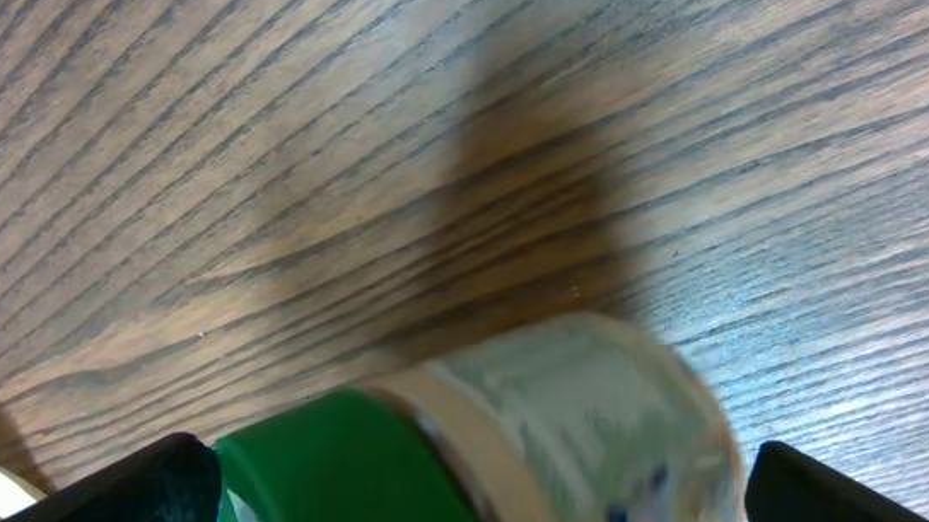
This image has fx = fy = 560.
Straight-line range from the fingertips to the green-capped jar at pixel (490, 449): 0.008 m.
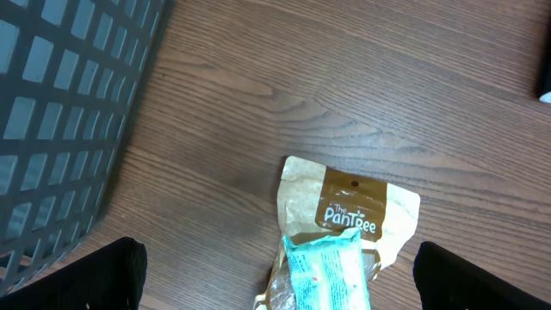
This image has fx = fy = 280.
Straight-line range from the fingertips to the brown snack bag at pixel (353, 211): 0.204 m.
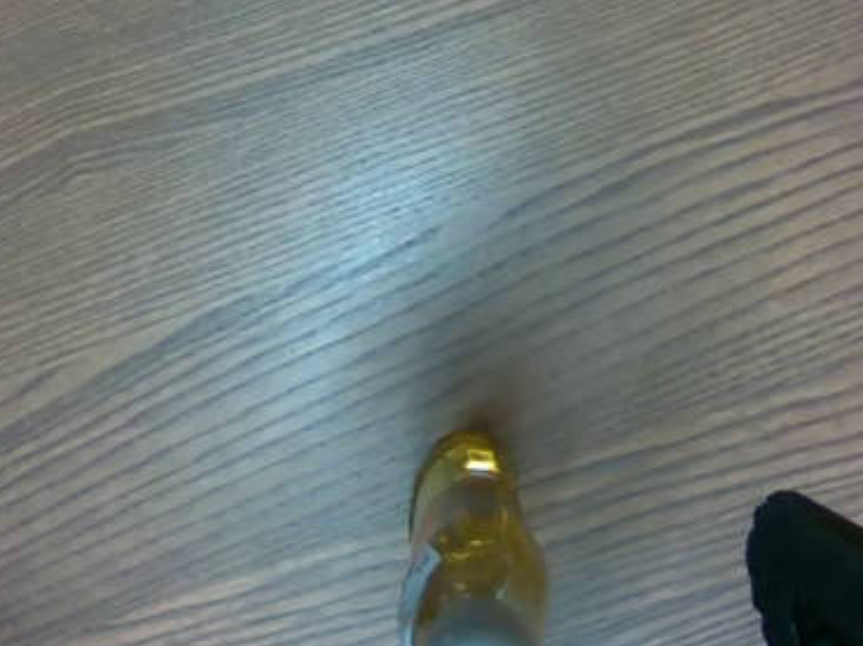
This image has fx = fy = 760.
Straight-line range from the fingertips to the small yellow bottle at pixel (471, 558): 0.128 m.
